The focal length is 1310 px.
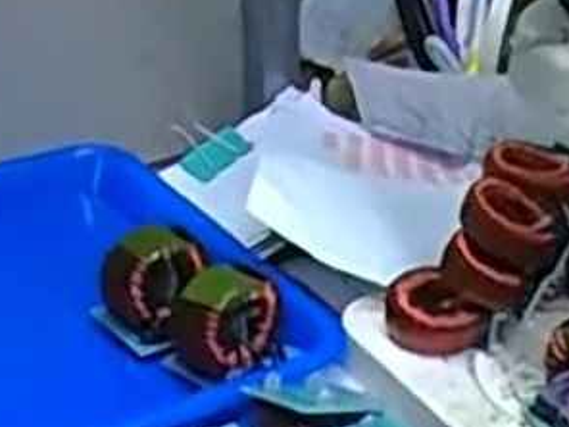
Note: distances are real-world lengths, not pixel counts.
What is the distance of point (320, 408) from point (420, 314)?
9.6 centimetres

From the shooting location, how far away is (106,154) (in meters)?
0.754

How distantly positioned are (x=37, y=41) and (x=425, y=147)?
23.0 cm

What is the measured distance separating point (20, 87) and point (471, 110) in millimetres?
264

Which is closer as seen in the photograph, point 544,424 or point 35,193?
point 544,424

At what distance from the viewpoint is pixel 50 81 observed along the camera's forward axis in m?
0.799

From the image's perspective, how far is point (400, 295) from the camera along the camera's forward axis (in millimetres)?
584

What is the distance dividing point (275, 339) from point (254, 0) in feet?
0.883

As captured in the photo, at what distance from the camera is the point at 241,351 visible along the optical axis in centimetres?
59.1

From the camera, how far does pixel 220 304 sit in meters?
0.577

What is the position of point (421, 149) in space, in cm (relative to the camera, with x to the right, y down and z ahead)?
(7.8, -3.7, 74.6)

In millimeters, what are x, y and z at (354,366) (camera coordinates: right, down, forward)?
(31, 68, 578)

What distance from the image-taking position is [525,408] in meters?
0.543

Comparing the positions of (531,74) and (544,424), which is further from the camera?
(544,424)

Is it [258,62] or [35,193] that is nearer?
[35,193]

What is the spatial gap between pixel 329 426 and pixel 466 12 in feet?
1.268

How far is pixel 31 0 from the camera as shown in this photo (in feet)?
2.426

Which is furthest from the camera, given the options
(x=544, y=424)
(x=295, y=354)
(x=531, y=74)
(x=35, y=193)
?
(x=35, y=193)

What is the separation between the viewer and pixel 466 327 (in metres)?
0.572

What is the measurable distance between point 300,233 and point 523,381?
131 mm

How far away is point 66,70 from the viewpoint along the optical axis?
0.798 meters

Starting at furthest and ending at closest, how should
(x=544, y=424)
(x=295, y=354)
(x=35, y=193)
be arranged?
(x=35, y=193), (x=295, y=354), (x=544, y=424)

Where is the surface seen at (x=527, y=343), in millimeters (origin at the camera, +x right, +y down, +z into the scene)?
(109, 58, 582)
